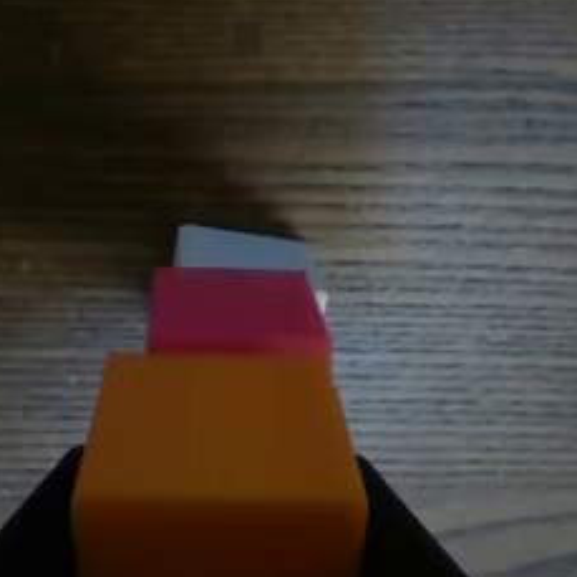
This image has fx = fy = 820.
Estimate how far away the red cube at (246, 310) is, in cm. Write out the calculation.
Real size: about 2.4 cm
Opposite edges: (153, 308), (322, 313)
Size in pixels = sqrt((322 - 153)^2 + (313 - 308)^2) = 169 px
Distance = focal length * real size / size in pixels = 820 * 2.4 / 169 = 11.6 cm
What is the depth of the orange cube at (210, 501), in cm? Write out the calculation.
Real size: about 2.7 cm
Opposite edges: (74, 501), (366, 501)
Size in pixels = 366 - 74 = 292 px
Distance = focal length * real size / size in pixels = 820 * 2.7 / 292 = 7.6 cm
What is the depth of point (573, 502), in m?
0.181
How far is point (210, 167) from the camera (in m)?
0.158
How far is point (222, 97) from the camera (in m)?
0.154
